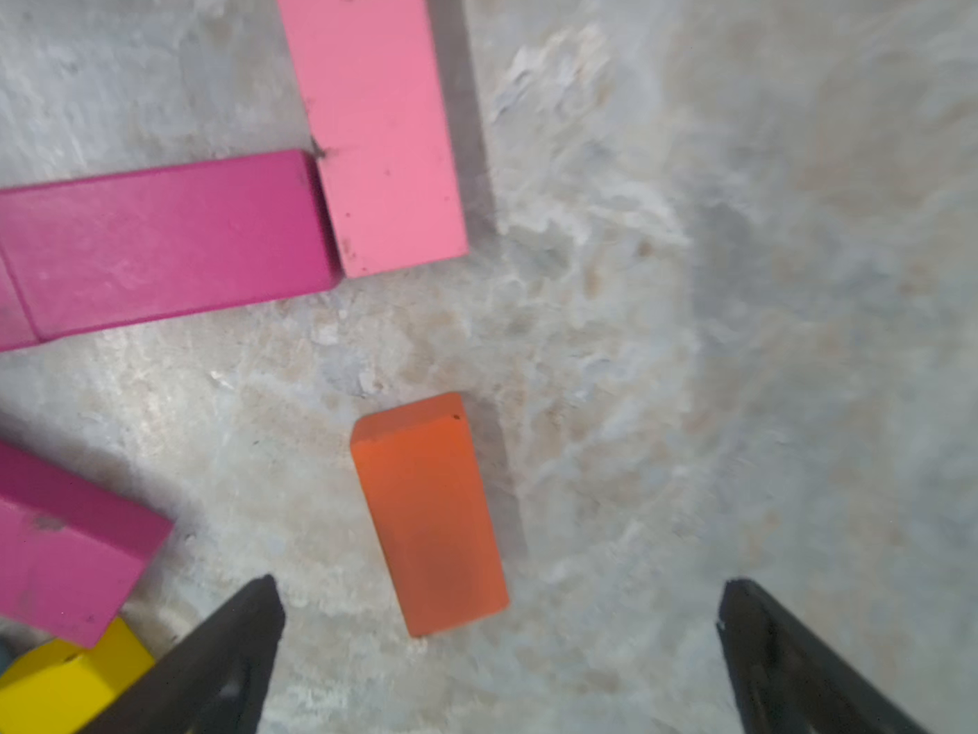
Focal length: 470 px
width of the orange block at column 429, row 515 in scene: 3.0cm
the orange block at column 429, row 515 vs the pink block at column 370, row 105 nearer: The pink block
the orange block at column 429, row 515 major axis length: 6.2cm
